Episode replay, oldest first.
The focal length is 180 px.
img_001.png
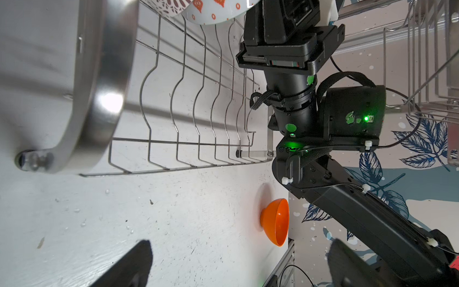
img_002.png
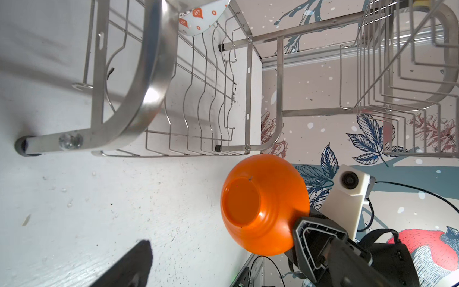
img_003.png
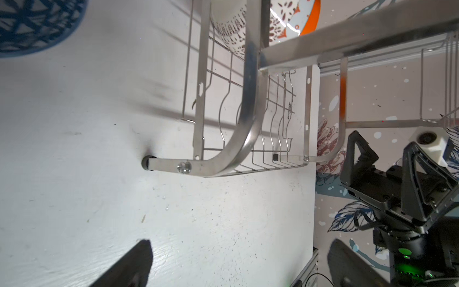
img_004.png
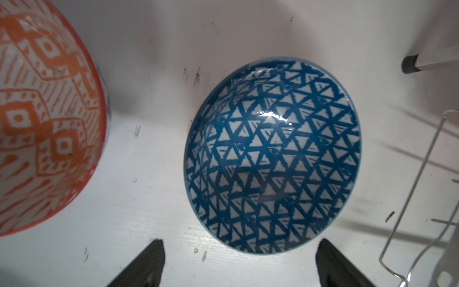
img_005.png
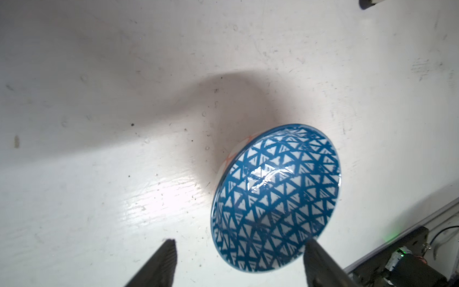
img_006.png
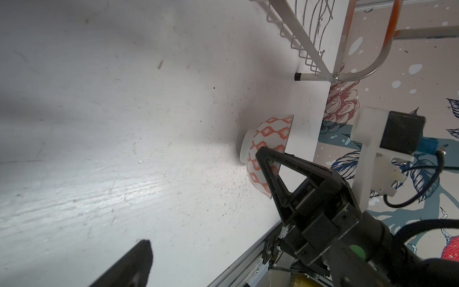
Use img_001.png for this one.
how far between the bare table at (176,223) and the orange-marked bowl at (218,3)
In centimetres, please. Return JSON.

{"answer_cm": 25.8}

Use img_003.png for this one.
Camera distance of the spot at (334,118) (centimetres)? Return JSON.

{"answer_cm": 75.0}

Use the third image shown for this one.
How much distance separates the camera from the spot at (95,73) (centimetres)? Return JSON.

{"answer_cm": 17.7}

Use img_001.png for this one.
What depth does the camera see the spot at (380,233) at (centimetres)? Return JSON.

{"answer_cm": 22.9}

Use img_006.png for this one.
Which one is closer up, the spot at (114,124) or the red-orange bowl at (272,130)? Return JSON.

{"answer": "spot at (114,124)"}

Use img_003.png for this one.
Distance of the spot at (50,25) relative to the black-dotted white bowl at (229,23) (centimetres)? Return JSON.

{"answer_cm": 13.6}

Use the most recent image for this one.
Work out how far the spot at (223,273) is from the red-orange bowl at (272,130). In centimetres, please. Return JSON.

{"answer_cm": 25.8}

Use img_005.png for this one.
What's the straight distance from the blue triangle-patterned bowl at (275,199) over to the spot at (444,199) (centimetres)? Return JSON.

{"answer_cm": 44.6}

